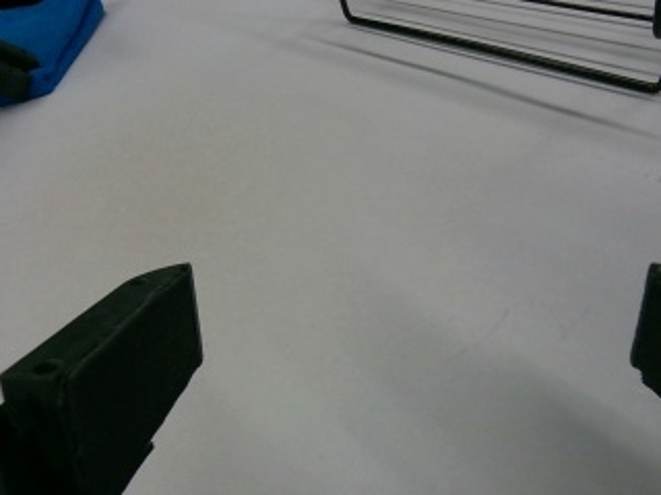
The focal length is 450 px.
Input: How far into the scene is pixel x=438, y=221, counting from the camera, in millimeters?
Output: About 174 mm.
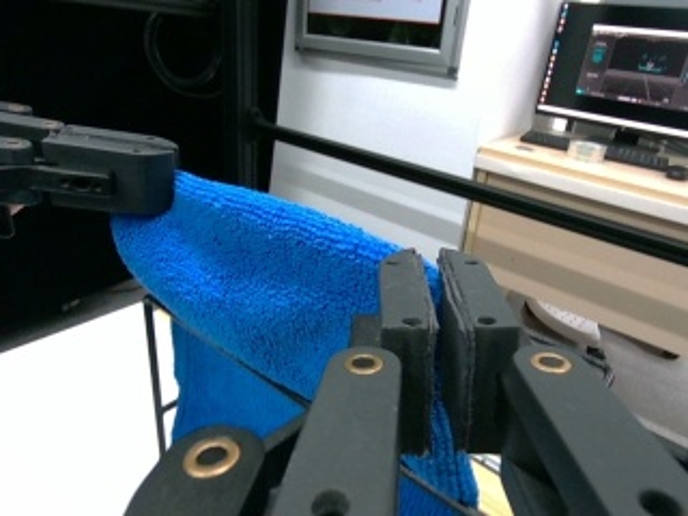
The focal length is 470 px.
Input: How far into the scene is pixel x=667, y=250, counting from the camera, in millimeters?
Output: About 820 mm.
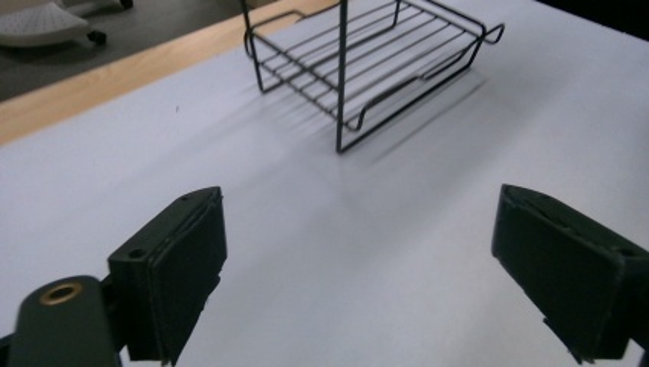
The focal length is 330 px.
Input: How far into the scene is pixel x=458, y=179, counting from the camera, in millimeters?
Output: About 259 mm.
